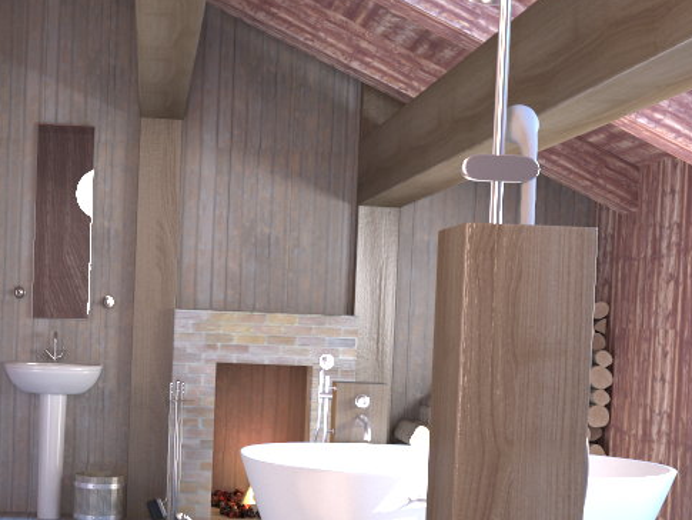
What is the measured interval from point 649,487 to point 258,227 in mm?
3221

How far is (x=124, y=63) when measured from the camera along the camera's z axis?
25.7 ft

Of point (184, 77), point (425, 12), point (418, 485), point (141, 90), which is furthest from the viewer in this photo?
point (141, 90)

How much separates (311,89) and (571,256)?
18.4ft

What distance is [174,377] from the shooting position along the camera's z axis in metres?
7.59

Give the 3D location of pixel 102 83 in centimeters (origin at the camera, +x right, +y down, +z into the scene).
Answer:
(-151, -109, 780)

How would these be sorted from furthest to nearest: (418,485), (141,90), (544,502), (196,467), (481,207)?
(481,207) → (196,467) → (141,90) → (418,485) → (544,502)

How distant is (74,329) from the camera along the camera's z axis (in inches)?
304

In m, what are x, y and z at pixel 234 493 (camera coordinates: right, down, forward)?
(-0.77, 1.62, 8.68)

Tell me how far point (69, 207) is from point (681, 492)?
388 cm

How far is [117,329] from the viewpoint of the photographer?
7759 mm

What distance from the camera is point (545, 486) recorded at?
8.22 ft

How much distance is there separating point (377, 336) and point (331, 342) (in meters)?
0.32

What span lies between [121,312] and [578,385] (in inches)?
219

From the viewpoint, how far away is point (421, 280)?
8071mm

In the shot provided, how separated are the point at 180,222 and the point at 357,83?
1.40m

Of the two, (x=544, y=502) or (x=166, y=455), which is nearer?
(x=544, y=502)

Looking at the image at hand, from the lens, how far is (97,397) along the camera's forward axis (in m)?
7.72

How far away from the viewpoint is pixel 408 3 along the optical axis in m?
5.83

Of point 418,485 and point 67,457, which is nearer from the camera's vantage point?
point 418,485

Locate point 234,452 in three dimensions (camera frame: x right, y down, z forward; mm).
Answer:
(-795, 1377, 9009)

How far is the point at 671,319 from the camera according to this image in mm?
6931
